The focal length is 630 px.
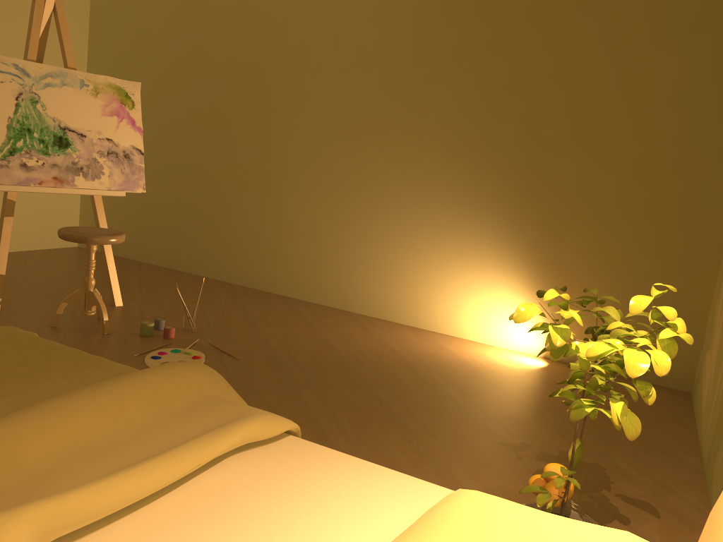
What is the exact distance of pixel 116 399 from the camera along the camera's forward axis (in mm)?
1526

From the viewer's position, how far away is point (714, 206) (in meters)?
3.64

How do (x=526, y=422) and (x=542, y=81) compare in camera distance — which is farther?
(x=542, y=81)

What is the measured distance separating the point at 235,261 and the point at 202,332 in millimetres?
1457

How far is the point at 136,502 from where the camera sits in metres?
1.27

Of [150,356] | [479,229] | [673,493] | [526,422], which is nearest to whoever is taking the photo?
[673,493]

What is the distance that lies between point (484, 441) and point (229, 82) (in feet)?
11.7

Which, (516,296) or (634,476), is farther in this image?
(516,296)

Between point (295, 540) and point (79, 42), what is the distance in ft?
18.0

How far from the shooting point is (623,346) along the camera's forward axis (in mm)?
1277

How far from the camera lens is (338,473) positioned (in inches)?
58.6

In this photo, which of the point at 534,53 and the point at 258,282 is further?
the point at 258,282

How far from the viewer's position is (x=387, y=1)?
436 centimetres

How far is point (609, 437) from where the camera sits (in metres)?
2.94

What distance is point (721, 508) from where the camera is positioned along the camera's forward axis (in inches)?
46.4

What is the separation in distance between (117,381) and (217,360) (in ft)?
5.64

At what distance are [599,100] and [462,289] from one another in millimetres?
1483

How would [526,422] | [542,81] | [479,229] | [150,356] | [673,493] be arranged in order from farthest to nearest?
[479,229] → [542,81] → [150,356] → [526,422] → [673,493]

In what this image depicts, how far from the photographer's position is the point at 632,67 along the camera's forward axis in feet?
12.3

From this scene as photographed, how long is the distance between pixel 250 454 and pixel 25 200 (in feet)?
15.4

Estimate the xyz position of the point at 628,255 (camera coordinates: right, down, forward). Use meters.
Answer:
(1.65, -0.10, 3.87)

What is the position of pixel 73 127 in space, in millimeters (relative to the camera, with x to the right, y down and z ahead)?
(-1731, -864, 3766)

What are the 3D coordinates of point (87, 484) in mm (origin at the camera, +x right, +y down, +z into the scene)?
(-490, 382, 1121)
